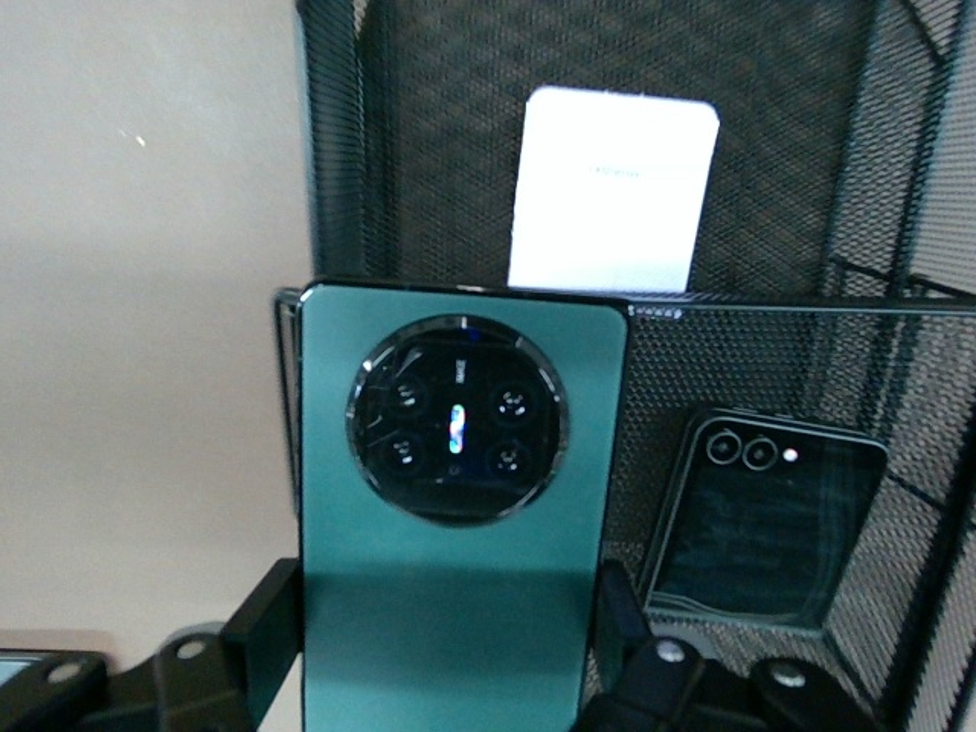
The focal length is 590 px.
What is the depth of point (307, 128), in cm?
18.2
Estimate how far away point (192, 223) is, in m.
0.319
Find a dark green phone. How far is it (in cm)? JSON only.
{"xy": [458, 519], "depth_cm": 13.1}
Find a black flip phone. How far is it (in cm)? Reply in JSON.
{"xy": [760, 519], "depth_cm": 21.2}
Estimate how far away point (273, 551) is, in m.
0.381
